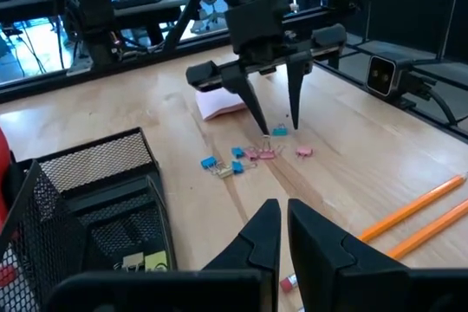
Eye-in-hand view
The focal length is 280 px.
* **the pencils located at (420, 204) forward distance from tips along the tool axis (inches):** 4.0
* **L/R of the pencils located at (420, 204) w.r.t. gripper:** right
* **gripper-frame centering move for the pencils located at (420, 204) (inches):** right by 4.9, down by 2.2
